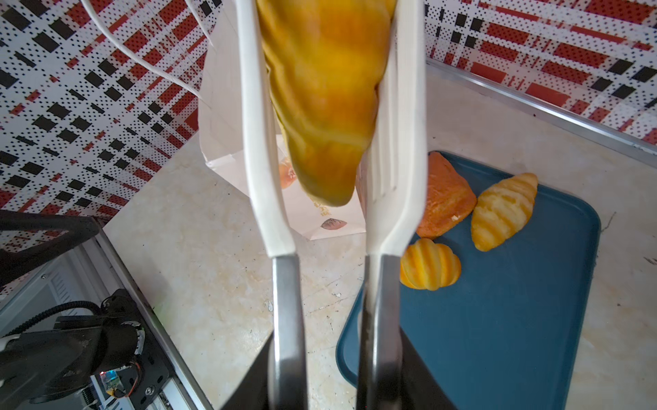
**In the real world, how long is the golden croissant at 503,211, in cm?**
Approx. 11.9 centimetres

